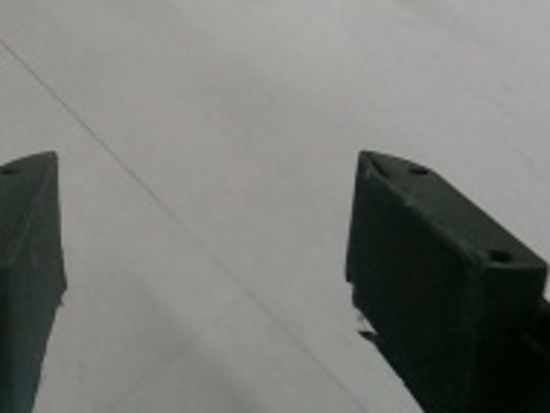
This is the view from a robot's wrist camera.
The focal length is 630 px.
What distance is the point at (548,202) from the camera at, in inches? Digits only. 8.0
Can you estimate how far the point at (432,228) is from the point at (10,65), in inches? Digits only. 6.2
Assess if the point at (318,103) is at a larger distance from the camera than the point at (135,408). Yes or no? yes
Depth to the point at (373,350), please. Answer in inches. Digits only. 6.6
I want to know how far the point at (432,228) is from the camera. Answer in inches. Digits only. 3.3
What's the camera's distance to the point at (158,94), in inches? Digits only. 7.8
For the log: distance between the point at (158,94) and the point at (318,103), in inches? Digits only. 2.0
In this photo, does the point at (10,65) lie less than 10 inches from the point the shot was taken from? Yes or no? yes
